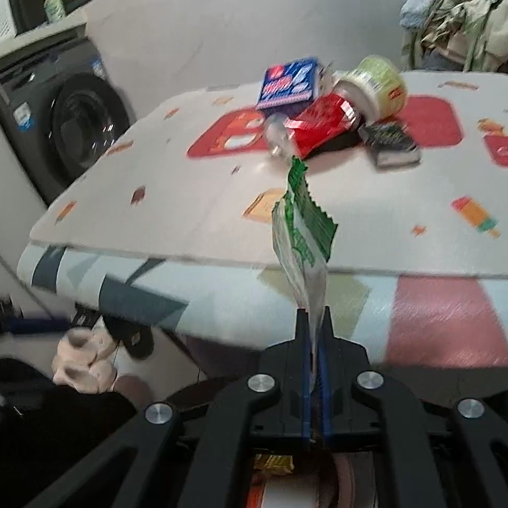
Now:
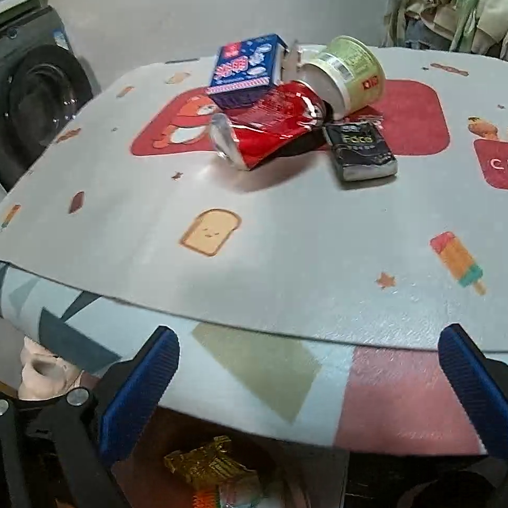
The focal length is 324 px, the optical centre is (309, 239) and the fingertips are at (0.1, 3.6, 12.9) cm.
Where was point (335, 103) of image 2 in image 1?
[367, 111]
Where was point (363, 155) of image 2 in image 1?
[392, 146]
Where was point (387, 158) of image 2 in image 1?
[412, 147]
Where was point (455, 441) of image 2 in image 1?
[489, 350]
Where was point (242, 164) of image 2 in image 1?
[295, 155]
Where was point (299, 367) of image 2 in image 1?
[352, 295]
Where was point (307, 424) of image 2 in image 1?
[362, 338]
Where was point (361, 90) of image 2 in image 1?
[388, 99]
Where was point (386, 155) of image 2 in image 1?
[412, 145]
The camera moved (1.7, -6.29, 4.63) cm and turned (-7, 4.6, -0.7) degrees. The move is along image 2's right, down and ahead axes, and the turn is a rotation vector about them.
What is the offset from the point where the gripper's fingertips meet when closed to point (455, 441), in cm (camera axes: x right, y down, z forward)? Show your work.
Same point in image 1: (489, 350)
Lens distortion: too large to triangulate
Depth by eye ≈ 14.2 cm
Right of the camera ≈ 8.2 cm
Down from the camera ≈ 11.3 cm
From the fingertips = (right, down, depth) - fingertips = (8.2, 11.3, 14.2) - (0.1, 3.6, 12.9) = (8.1, 7.7, 1.3) cm
Would closing now pinch that exact spot? no
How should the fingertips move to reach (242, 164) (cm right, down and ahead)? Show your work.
Same point in image 1: (295, 155)
Lens distortion: small
Without the rotation = (295, 155) rotated by (7, -4.6, 0.7) degrees = (269, 110)
Shift in y = 110 - 164 = -54 px
Pixels from centre = 110 - 239 = -129 px
Depth = (focal length * move down - pixels from centre * move ahead) / shift = (324 * (-6.29) - (-129) * 4.63) / (-54) = (-2037.96 - (-597.27)) / (-54) = -1440.69 / (-54) = 26.7 cm
Right of the camera ≈ -5.7 cm
Down from the camera ≈ -6.4 cm
From the fingertips = (right, down, depth) - fingertips = (-5.7, -6.4, 26.7) - (0.1, 3.6, 12.9) = (-5.8, -10.0, 13.8) cm
Would closing now pinch that exact spot? no
